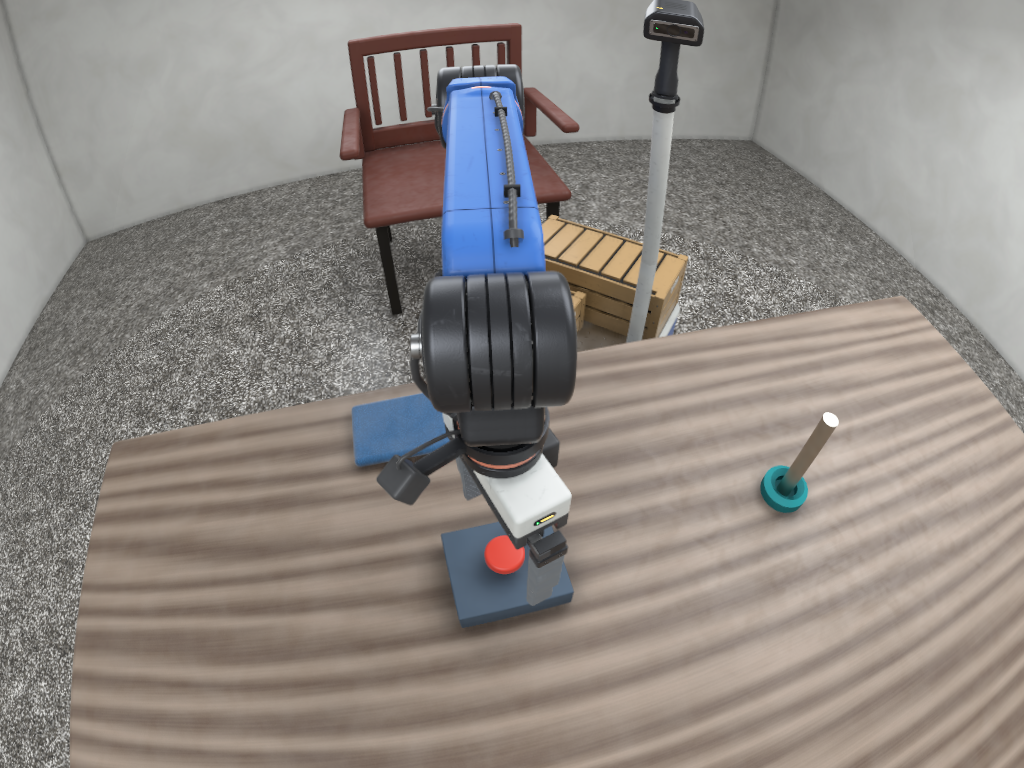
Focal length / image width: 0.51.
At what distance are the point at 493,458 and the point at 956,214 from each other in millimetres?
3184

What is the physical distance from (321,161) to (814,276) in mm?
3060

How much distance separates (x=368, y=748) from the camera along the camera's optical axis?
0.44 meters

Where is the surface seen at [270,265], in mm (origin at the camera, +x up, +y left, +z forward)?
(602, 1227, 2410)

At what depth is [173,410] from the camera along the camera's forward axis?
5.741ft

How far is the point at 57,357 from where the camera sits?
1.99 m

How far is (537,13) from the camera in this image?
2708 mm

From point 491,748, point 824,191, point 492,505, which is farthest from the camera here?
point 824,191

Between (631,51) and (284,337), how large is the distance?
290.5cm

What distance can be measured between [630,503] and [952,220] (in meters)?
2.94

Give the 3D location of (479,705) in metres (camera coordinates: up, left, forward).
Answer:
(-0.342, 0.035, 0.482)

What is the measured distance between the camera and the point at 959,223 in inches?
80.80

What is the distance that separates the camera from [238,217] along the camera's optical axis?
2.82m

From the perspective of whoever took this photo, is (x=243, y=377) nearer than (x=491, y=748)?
No

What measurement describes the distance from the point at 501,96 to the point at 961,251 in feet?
9.97

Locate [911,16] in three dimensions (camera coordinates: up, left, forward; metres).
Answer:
(2.114, -2.298, 1.828)

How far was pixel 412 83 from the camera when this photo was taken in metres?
2.88

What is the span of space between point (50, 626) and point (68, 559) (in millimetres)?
258

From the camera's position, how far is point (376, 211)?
5.770 ft

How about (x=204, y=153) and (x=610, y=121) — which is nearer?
(x=204, y=153)

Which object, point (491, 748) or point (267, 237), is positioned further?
point (267, 237)

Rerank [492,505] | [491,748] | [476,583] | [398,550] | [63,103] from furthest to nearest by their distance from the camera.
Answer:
1. [63,103]
2. [398,550]
3. [476,583]
4. [491,748]
5. [492,505]

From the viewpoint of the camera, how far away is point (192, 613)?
0.53 m
